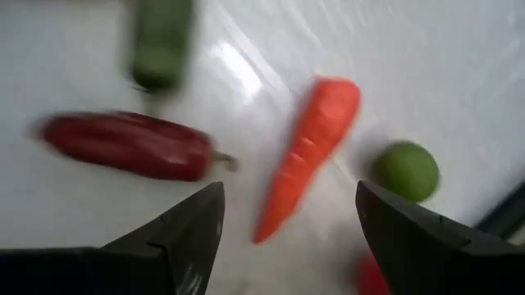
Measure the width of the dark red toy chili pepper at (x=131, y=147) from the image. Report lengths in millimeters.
Probably around 42 mm.
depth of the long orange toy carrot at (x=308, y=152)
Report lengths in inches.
Approximately 8.1 in.
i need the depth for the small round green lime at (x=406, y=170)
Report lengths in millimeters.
214 mm, roughly.
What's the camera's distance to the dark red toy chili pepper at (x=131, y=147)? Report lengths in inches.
About 7.4 in from the camera.
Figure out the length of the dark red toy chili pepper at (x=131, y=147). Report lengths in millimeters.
It's about 122 mm long.
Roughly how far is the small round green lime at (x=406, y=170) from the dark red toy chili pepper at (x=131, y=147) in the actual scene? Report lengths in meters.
About 0.210 m apart.
